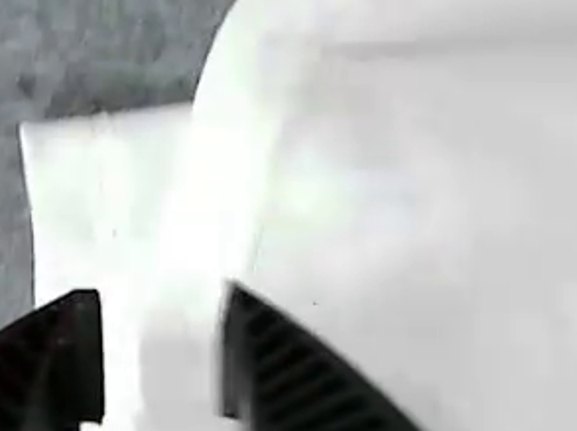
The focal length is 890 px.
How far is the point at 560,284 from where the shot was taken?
18.8 centimetres

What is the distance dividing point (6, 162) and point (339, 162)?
65mm

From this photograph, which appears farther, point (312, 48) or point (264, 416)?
point (312, 48)

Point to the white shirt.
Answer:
(469, 260)

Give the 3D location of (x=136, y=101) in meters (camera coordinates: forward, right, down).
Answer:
(0.172, -0.029, -0.022)

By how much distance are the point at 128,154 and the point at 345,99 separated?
0.043 metres

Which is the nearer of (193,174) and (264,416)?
(264,416)

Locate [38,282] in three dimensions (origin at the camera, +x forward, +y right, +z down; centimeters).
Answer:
(18.4, -5.2, 1.4)

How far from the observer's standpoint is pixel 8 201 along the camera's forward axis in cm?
17.7

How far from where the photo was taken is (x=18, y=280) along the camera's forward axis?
18.6cm

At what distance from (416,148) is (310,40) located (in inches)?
1.11

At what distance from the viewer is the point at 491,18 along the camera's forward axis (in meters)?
0.169

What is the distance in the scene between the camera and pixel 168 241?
176 millimetres

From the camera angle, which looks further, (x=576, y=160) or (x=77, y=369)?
(x=576, y=160)

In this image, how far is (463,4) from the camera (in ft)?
0.546

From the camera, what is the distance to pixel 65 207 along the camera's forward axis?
6.96 inches

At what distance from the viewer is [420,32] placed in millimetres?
164

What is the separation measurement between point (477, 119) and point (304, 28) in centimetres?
3.6
